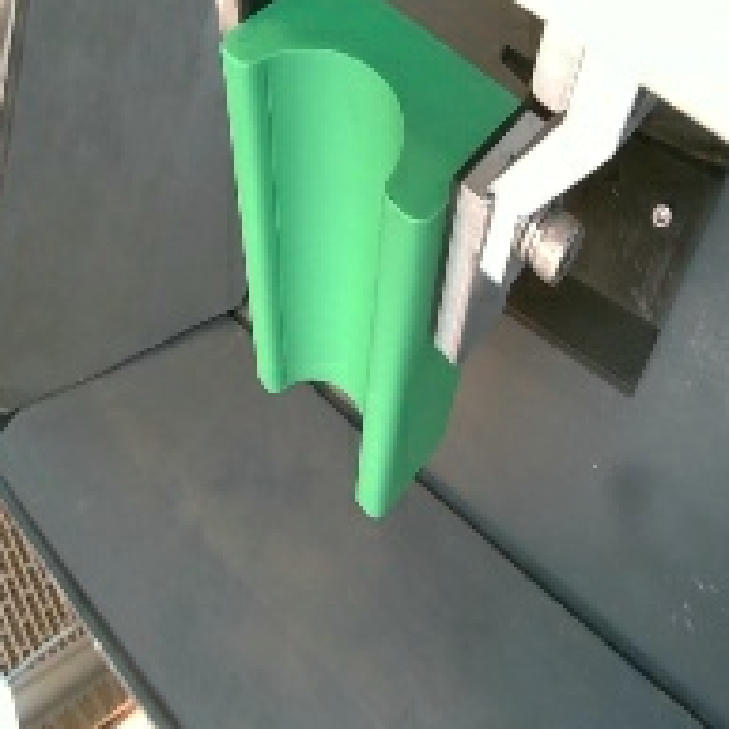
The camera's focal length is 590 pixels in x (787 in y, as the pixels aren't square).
What depth does the camera see the surface at (16,54) at?
a. 0.230 meters
b. 0.412 meters
c. 0.738 meters
Answer:
b. 0.412 meters
Which of these is closer to the viewer: the surface at (183,300) or the surface at (455,345)?
a. the surface at (183,300)
b. the surface at (455,345)
Answer:
b. the surface at (455,345)
Between the surface at (379,526) and the surface at (440,32), how far is it?
a. 0.121 meters
b. 0.055 meters
c. 0.266 meters
Answer:
c. 0.266 meters
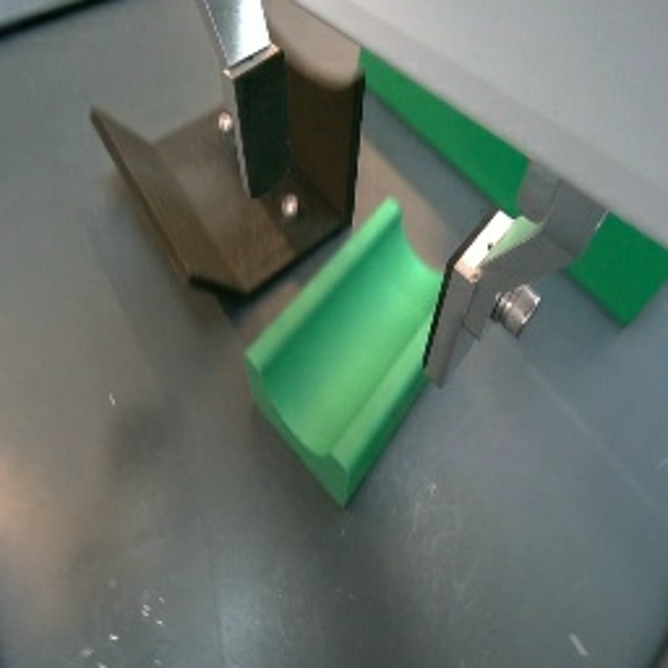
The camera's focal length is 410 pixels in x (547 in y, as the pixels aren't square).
What depth does the camera see the surface at (403,343) at?
a. 0.123 meters
b. 0.194 meters
Answer:
b. 0.194 meters
Which of these is closer to the viewer: the surface at (43,627) or the surface at (332,165)?
a. the surface at (332,165)
b. the surface at (43,627)
Answer:
b. the surface at (43,627)
Between the surface at (635,463) and the surface at (43,627), how far is it?
a. 0.136 meters
b. 0.263 meters
Answer:
b. 0.263 meters
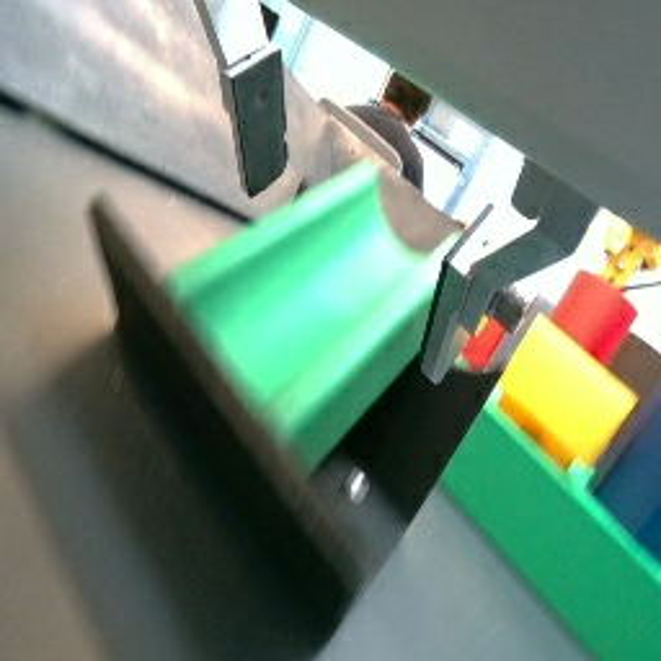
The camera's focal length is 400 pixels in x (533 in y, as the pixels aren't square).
What depth does the camera see the surface at (605,357) at?
a. 0.112 meters
b. 0.069 meters
c. 0.183 meters
d. 0.298 meters
Answer:
d. 0.298 meters
Which of these is closer to the viewer: the surface at (236,29) or the surface at (613,365)?
a. the surface at (613,365)
b. the surface at (236,29)
Answer:
b. the surface at (236,29)
Between the surface at (236,29) and the surface at (605,357), how far is it?
a. 0.643 meters
b. 0.305 meters
Answer:
b. 0.305 meters
